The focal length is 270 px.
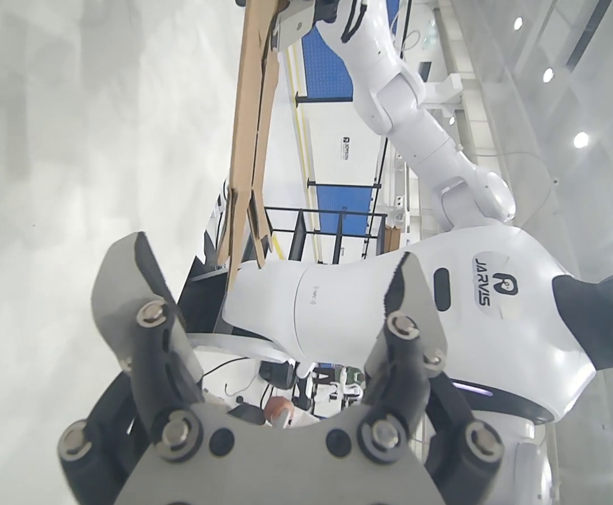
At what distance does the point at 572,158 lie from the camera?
3.450 metres

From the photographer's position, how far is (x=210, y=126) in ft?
1.538

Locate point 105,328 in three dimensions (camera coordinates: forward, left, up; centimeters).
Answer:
(7.7, 6.1, -2.3)

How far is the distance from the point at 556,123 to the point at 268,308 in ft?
16.274

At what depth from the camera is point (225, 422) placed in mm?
60

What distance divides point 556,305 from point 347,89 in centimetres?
315.8

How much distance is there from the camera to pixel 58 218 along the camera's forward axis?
8.56 inches

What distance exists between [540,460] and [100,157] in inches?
24.58

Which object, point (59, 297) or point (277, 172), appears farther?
point (277, 172)

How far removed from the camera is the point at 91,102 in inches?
9.23

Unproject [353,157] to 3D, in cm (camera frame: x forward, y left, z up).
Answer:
(370.7, -63.0, 128.3)

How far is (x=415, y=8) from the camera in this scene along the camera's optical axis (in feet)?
16.257

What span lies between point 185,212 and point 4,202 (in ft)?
0.827

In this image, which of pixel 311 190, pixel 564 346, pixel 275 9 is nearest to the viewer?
pixel 275 9

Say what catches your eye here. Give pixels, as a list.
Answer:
- carton (247, 115)

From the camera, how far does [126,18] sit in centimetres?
25.9

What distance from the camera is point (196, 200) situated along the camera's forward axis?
453 millimetres

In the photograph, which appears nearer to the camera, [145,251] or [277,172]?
[145,251]
